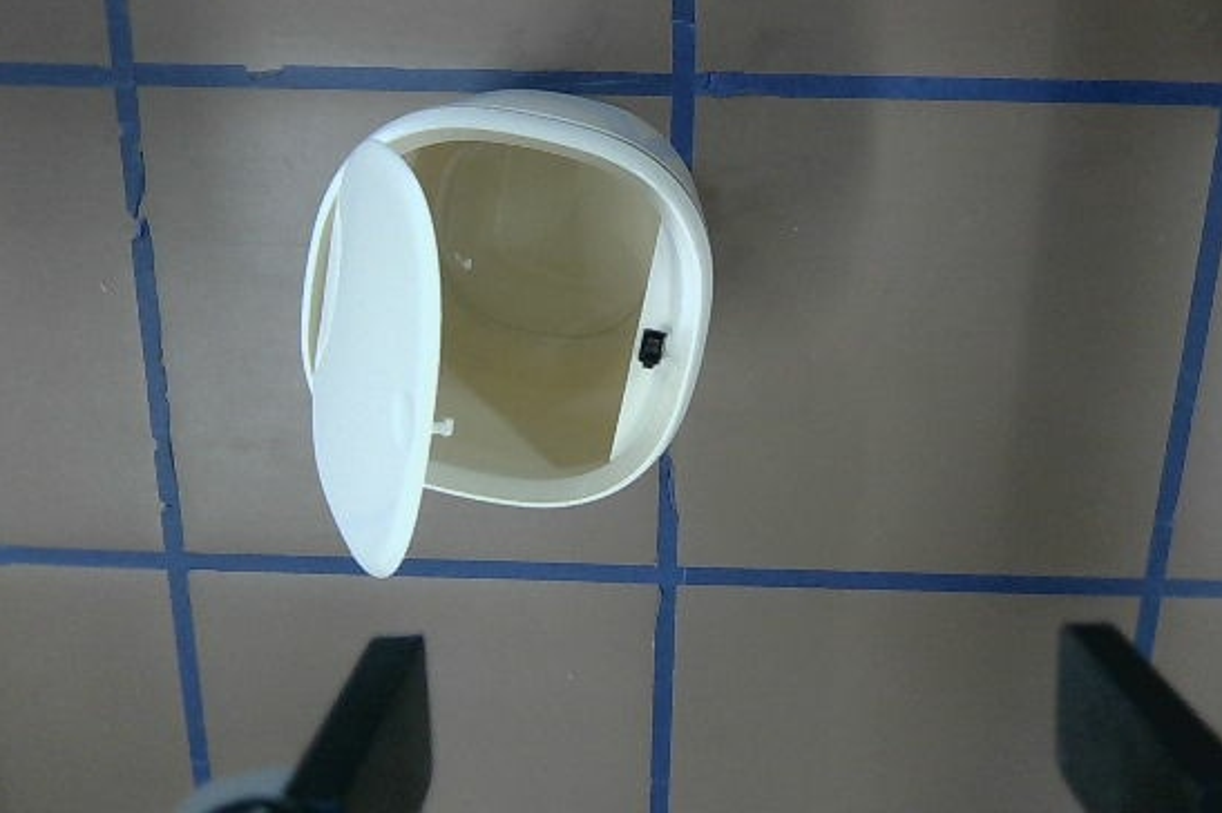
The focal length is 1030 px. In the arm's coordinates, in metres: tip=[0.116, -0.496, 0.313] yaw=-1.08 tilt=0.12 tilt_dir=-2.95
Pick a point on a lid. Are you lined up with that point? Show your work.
Lid: at (378, 345)
Spot straight below the gripper: (710, 263)
Gap right in the picture ≈ -0.092 m
Gap up in the picture ≈ 0.016 m, ignoring height (the point only appears below the landing spot because of the viewpoint)
Picture right, in the arm's axes = (cos(yaw), sin(yaw)) = (cos(-1.08), sin(-1.08)) = (0.471, -0.882)
Picture up, in the arm's axes = (-sin(yaw), cos(yaw)) = (0.882, 0.471)
Move = gap right × picture right + gap up × picture up = -0.092 × (0.471, -0.882) + 0.016 × (0.882, 0.471) = (-0.029, 0.089) m
New position = tip + move = (0.116, -0.496) + (-0.029, 0.089) = (0.087, -0.407) m
Length of the move = √((-0.029)² + 0.089²) = 0.094 m
Lined up (within 0.02 m)? 0.094 ≥ 0.02, so no
